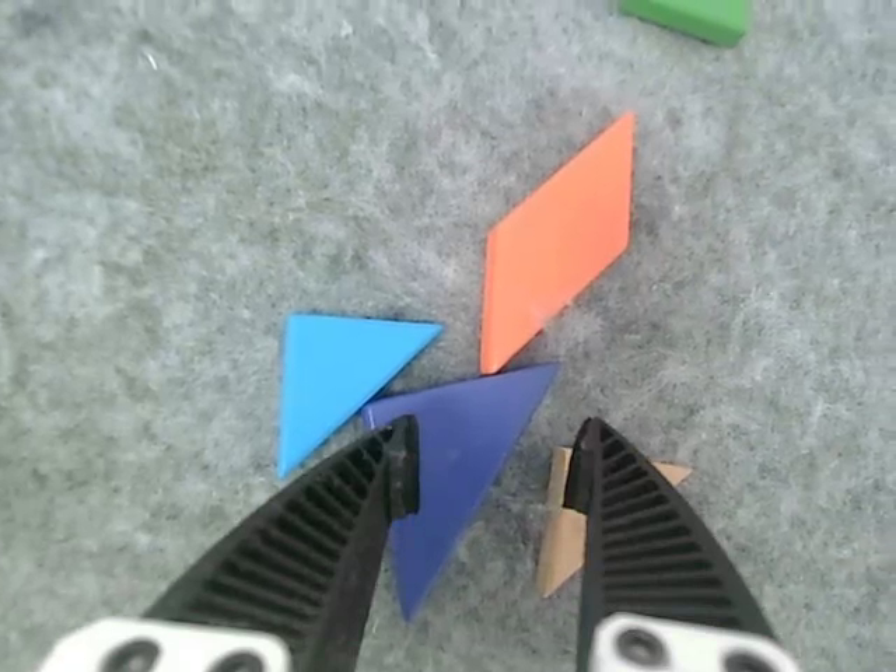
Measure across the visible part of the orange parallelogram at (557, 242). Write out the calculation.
Real span ≈ 2.6 cm
Edges: (519, 203), (593, 280)
Apparent span = √((593 − 519)² + (280 − 203)²) = 107 px
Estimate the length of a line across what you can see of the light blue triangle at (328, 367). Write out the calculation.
Real span ≈ 2.5 cm
Edges: (285, 320), (363, 405)
Apparent span = √((363 − 285)² + (405 − 320)²) = 115 px
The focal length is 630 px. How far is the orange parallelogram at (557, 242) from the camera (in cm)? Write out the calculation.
Distance from the camera = focal length × real span / apparent span = 630 × 2.6 / 107 = 15.3 cm
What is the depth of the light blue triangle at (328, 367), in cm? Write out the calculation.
Distance from the camera = focal length × real span / apparent span = 630 × 2.5 / 115 = 13.7 cm
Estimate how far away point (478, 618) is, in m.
0.150
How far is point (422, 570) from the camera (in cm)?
14.0
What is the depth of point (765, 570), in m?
0.174
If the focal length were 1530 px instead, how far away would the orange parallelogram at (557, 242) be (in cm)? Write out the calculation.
Distance from the camera = focal length × real span / apparent span = 1530 × 2.6 / 107 = 37.2 cm
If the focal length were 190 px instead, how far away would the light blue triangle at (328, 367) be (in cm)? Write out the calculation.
Distance from the camera = focal length × real span / apparent span = 190 × 2.5 / 115 = 4.1 cm
